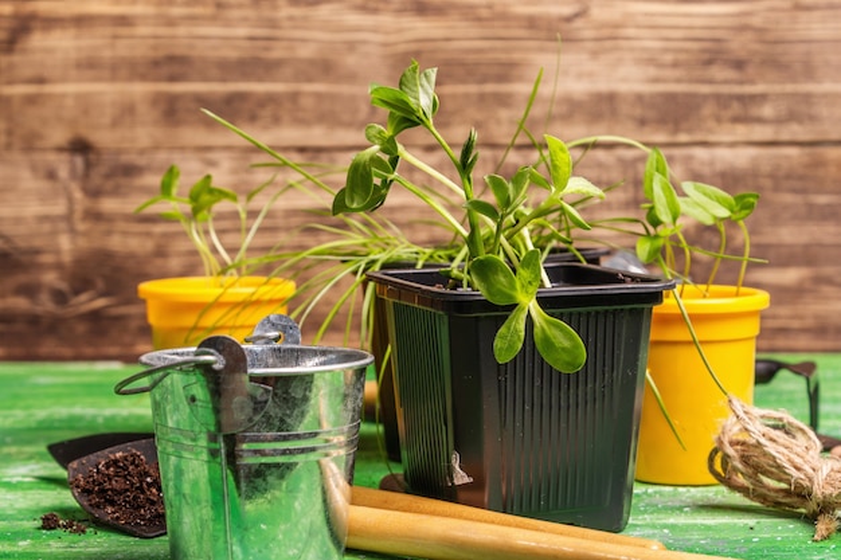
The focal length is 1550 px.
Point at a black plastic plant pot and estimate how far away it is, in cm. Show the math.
Pixel: (521, 398)
Endpoints: (392, 355), (637, 433)
Apparent size = √((637 - 392)² + (433 - 355)²) = 257 px
Actual size ≈ 9.2 cm
Depth = focal length · actual size / apparent size = 1550 · 9.2 / 257 = 55.5 cm
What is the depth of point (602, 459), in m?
0.56
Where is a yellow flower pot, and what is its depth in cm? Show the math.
Pixel: (695, 380)
Endpoints: (661, 482), (727, 286)
Apparent size = √((727 - 661)² + (482 - 286)²) = 207 px
Actual size ≈ 8.4 cm
Depth = focal length · actual size / apparent size = 1550 · 8.4 / 207 = 62.9 cm
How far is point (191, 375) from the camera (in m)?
0.49
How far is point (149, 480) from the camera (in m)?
0.59
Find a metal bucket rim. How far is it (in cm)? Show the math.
Pixel: (273, 371)
Endpoints: (141, 357), (372, 360)
Apparent size = √((372 - 141)² + (360 - 357)²) = 231 px
Actual size ≈ 7.8 cm
Depth = focal length · actual size / apparent size = 1550 · 7.8 / 231 = 52.3 cm
